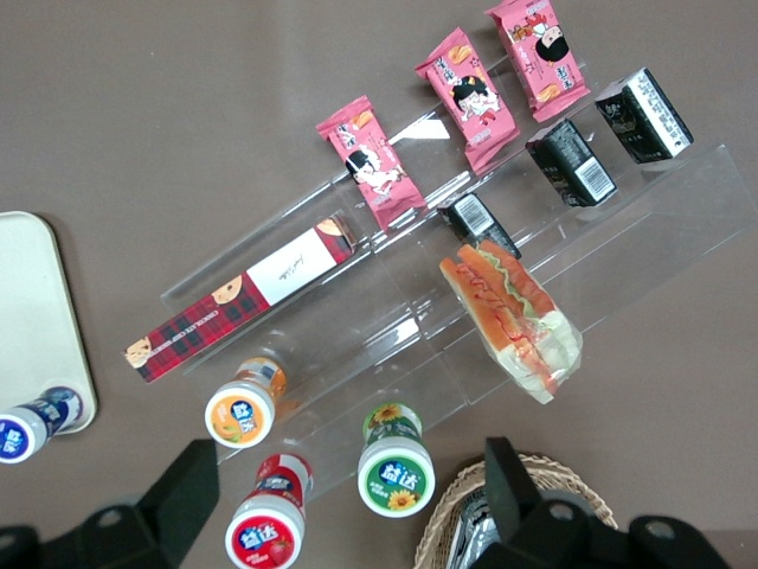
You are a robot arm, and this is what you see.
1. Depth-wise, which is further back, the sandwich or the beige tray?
beige tray
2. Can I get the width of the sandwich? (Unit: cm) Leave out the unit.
5.0
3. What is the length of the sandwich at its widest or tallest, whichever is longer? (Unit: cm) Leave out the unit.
12.5
